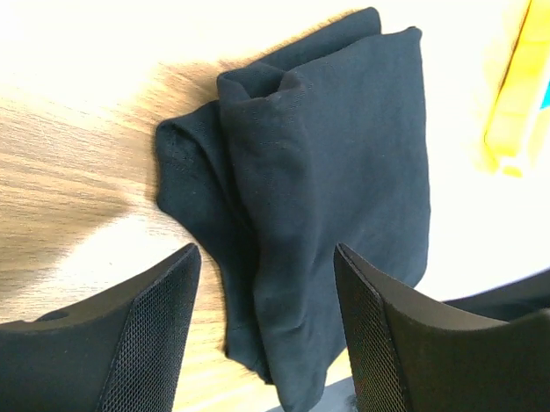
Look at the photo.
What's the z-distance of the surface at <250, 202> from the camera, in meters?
About 0.184 m.
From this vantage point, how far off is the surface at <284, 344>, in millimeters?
About 223 mm.
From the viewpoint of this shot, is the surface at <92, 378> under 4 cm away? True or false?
False.
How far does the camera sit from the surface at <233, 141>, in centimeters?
About 17.1 cm.
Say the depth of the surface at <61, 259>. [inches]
About 5.9 in.
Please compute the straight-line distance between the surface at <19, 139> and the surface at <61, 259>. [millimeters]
About 53 mm.
